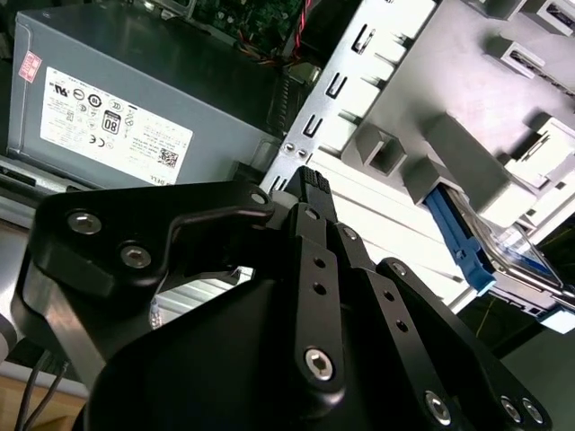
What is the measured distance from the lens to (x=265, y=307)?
0.082m

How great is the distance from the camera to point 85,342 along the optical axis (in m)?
0.064

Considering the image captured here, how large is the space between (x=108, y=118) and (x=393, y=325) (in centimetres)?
18.0

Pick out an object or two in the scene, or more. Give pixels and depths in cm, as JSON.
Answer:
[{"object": "grey holder", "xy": [449, 153], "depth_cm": 30.0}, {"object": "disk", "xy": [503, 256], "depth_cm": 26.7}]

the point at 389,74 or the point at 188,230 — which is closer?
the point at 188,230

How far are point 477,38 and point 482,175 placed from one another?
5.37 inches

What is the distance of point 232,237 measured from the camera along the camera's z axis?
0.108 m

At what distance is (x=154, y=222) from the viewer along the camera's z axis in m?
0.082

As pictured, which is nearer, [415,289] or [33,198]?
[415,289]

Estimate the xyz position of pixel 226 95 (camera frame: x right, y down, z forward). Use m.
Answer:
(-0.035, -0.069, 0.207)

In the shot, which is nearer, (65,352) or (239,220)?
(65,352)

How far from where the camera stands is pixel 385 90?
32.6 centimetres

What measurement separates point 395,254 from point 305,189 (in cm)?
33.0

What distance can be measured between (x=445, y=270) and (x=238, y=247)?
411 mm

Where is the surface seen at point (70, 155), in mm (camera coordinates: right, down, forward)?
(-124, -33, 203)

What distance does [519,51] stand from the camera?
28.0 centimetres

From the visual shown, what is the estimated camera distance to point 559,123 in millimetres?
324

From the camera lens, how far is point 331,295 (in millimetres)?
84
